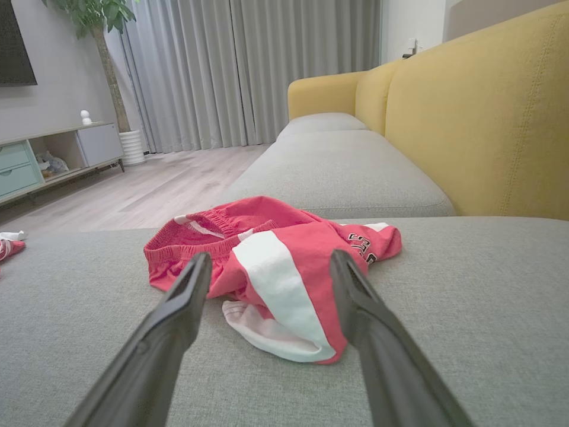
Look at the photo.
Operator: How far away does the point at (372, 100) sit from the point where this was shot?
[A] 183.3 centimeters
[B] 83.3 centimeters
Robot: A
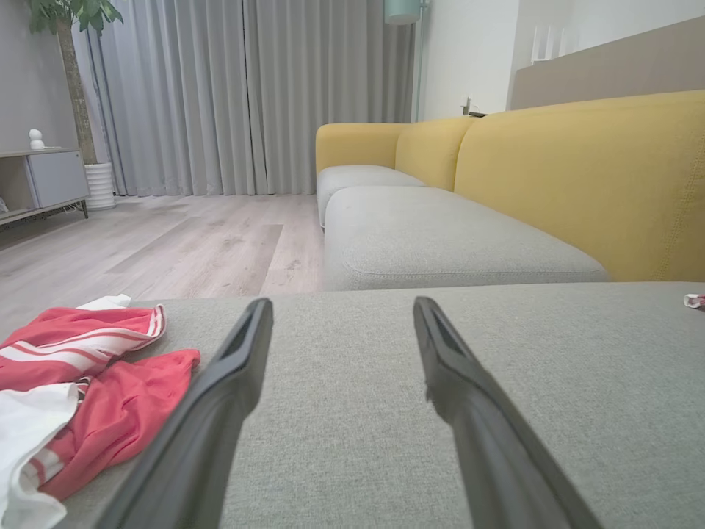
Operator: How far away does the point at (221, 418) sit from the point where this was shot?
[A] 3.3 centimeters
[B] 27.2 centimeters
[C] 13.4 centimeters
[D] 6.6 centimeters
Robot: D
